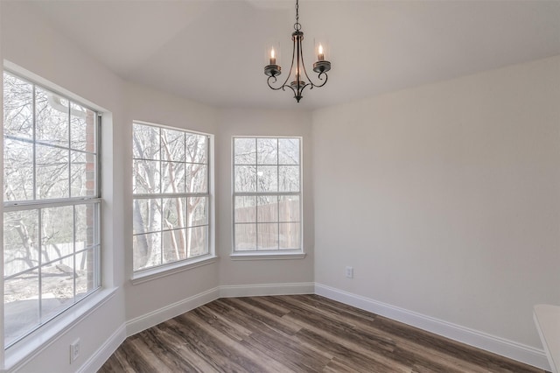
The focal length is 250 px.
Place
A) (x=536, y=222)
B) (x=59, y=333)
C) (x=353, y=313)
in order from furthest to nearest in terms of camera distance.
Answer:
(x=353, y=313) > (x=536, y=222) > (x=59, y=333)

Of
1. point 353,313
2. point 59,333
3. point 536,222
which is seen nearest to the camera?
point 59,333

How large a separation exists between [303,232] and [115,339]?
7.04 feet

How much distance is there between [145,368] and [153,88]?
2466 millimetres

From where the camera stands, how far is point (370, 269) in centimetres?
281

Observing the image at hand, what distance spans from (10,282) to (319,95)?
2.90 m

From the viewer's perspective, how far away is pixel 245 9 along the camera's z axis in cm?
181

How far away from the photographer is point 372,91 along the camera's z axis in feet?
8.82

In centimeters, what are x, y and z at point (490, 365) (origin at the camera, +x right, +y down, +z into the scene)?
(164, 139, 196)

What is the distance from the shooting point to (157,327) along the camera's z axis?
250 centimetres

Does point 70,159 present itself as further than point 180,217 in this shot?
No

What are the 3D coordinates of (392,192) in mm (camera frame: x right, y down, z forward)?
(1188, 60, 2672)

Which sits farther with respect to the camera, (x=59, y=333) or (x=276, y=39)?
(x=276, y=39)

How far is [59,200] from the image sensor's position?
5.66ft

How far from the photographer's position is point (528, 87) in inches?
78.4

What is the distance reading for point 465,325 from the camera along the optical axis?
2.24 meters

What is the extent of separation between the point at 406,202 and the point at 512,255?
34.9 inches

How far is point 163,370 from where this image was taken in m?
1.91

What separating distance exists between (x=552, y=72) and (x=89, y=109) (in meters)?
3.61

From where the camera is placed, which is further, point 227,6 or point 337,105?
point 337,105

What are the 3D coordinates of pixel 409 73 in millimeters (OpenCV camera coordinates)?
(1197, -1036, 2330)

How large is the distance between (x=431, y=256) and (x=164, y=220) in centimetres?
273

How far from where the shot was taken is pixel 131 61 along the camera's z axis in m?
2.10
